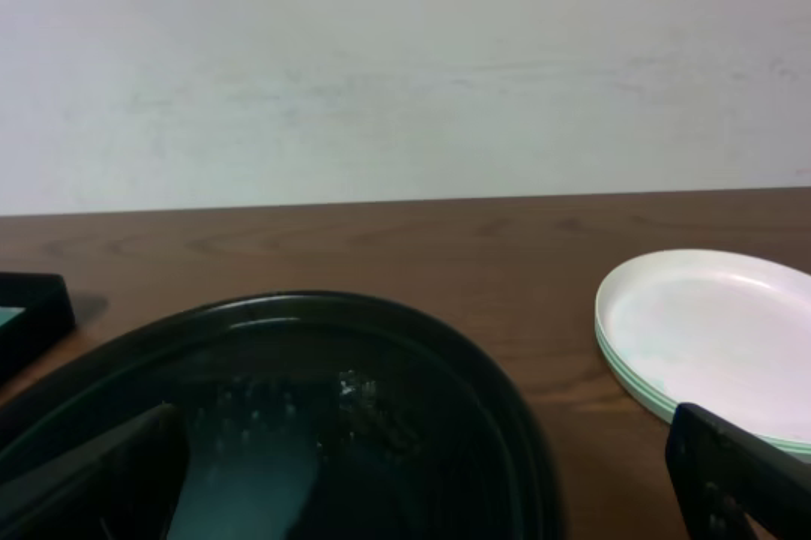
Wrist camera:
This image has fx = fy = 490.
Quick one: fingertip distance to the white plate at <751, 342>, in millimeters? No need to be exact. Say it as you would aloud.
three hundred thirty-five millimetres
